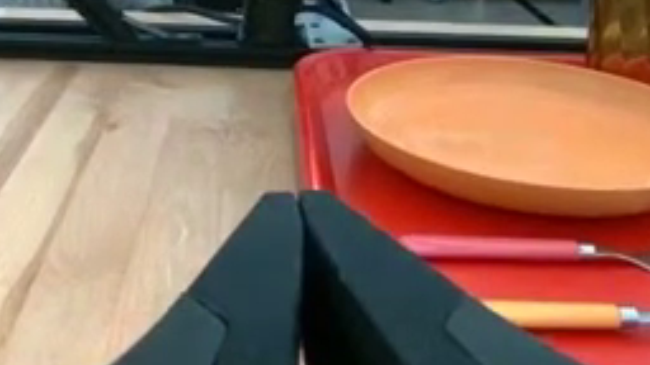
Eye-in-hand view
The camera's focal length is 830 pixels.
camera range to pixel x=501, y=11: 3784 millimetres
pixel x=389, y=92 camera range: 631 millimetres
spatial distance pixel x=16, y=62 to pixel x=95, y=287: 379 millimetres
